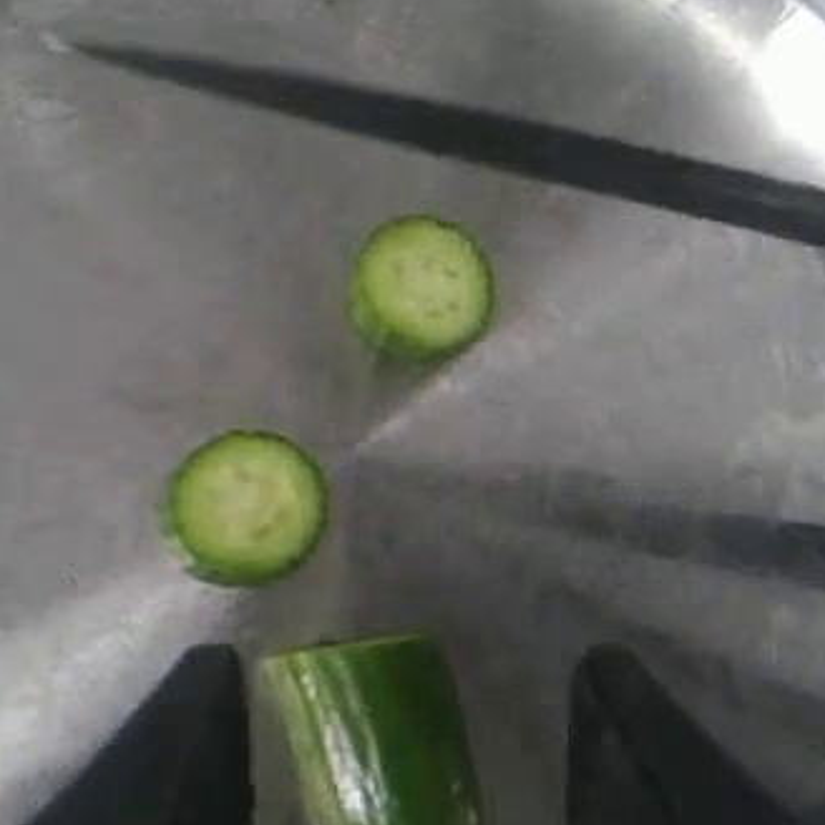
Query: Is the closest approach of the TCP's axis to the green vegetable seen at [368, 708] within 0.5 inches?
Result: no
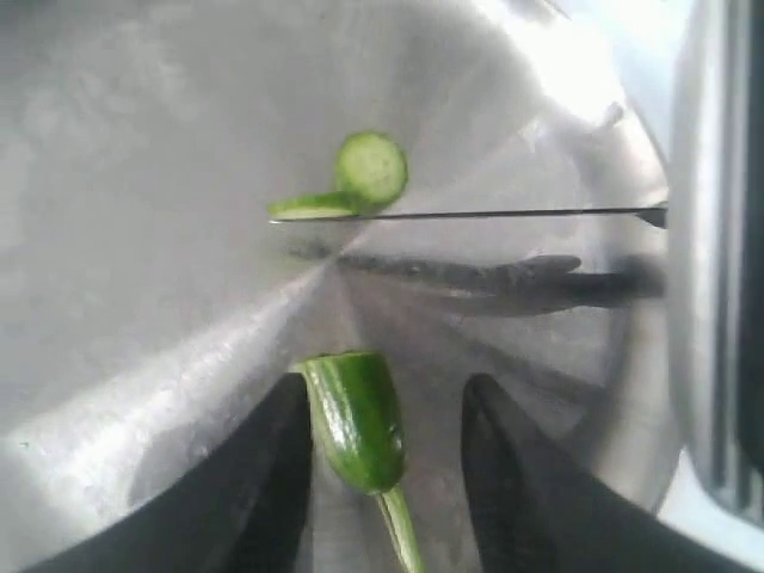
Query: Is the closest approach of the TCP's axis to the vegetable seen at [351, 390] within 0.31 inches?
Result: no
